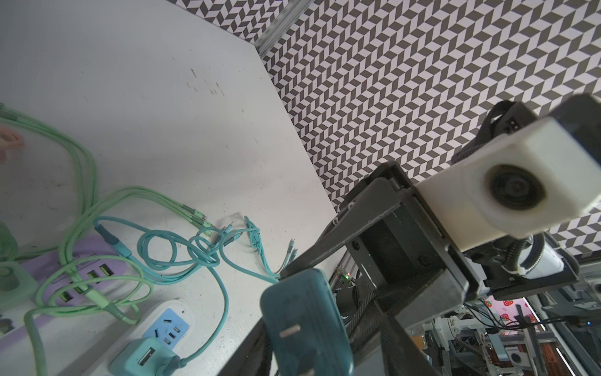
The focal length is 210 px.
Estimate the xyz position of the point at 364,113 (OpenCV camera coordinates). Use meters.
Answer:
(0.135, -0.290, 0.697)

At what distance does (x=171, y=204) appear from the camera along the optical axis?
31.4 cm

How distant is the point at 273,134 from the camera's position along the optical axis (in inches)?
24.07

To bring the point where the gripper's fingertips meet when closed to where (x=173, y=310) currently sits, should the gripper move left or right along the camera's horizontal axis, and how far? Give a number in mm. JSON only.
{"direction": "left", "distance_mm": 180}

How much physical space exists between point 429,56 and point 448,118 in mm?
171

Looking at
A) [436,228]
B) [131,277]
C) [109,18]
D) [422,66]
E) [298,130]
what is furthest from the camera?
[298,130]

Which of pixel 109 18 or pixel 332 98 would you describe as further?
pixel 332 98

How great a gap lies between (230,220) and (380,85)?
22.87 inches

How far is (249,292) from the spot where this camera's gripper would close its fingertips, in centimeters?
31.8

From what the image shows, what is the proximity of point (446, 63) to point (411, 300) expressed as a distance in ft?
2.27

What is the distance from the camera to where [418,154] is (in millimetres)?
674

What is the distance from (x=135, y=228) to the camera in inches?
10.66

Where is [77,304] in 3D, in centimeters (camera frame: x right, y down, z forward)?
(-23.0, 8.4, 19.4)

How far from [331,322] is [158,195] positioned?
0.34 meters

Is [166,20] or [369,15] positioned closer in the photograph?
[166,20]

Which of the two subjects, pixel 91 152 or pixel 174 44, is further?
pixel 174 44

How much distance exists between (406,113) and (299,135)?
382mm

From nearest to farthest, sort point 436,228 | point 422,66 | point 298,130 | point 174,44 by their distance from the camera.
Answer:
point 436,228
point 174,44
point 422,66
point 298,130

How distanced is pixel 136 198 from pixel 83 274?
0.11 m

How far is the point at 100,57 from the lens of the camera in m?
0.31

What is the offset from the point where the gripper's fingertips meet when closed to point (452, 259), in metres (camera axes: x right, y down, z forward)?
(0.076, -0.022, 0.031)

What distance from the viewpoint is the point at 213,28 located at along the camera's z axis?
1.839ft

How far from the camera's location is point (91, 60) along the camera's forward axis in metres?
0.30

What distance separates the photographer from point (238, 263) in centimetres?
37.1

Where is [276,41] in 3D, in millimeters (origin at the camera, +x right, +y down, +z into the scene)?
(-163, -533, 724)

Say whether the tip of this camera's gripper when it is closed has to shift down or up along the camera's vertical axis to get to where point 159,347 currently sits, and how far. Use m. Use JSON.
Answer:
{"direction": "down", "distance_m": 0.073}

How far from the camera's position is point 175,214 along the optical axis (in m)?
0.32
